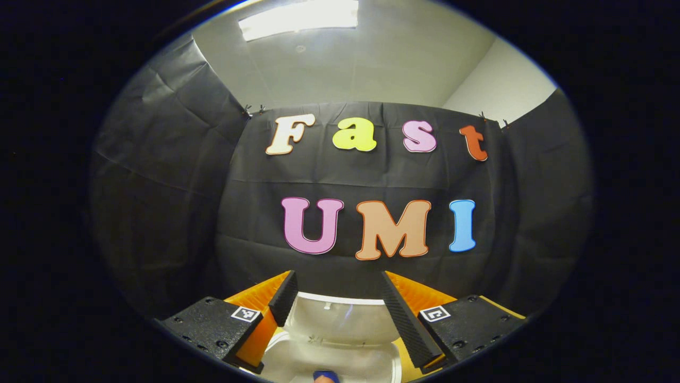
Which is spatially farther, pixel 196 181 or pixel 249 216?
pixel 249 216

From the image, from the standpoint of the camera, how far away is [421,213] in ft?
2.245

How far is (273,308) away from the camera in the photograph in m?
0.080

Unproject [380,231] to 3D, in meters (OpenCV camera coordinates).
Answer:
(0.174, 0.185, 0.690)

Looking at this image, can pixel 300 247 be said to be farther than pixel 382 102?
No

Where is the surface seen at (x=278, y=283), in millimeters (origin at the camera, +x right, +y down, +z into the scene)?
(-52, 87, 118)

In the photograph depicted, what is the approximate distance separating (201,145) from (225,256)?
2.199ft

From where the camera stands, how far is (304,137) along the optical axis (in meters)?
0.840

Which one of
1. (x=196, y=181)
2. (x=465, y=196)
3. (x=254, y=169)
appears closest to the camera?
(x=196, y=181)

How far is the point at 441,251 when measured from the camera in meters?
0.631

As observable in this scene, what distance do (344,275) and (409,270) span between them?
294 mm

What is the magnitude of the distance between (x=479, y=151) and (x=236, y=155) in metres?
1.419

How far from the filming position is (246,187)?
2.608 ft

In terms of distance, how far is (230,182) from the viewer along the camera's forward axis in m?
0.803

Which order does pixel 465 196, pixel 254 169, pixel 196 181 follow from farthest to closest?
pixel 254 169, pixel 465 196, pixel 196 181

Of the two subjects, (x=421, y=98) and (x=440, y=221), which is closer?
(x=440, y=221)

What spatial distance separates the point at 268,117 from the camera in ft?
2.933

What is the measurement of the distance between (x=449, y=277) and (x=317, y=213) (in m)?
0.738

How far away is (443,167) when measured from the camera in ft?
2.344

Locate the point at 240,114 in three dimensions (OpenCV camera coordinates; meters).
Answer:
(-0.616, -0.560, 0.811)

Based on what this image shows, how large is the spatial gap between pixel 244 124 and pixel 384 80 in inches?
69.38

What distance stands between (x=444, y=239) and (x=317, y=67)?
6.979 ft

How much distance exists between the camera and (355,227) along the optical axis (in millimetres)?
708
